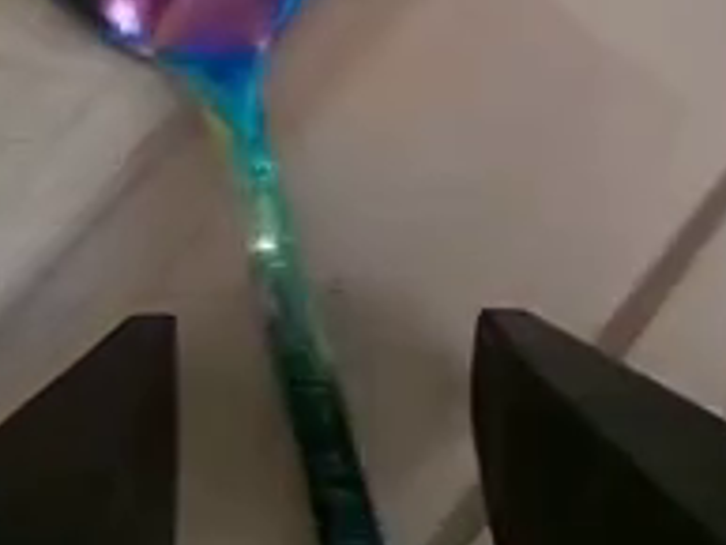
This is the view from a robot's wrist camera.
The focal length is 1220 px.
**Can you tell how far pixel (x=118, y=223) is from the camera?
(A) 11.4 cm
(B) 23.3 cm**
A

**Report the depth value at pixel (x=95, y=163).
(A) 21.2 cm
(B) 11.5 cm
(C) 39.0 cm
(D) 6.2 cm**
B

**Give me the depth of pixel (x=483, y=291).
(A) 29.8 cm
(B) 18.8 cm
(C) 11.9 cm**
C

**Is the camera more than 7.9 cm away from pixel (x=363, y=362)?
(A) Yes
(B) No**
A

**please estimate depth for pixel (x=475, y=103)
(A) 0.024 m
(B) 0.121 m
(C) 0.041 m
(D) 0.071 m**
B

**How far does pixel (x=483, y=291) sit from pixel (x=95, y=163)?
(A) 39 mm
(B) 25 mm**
A

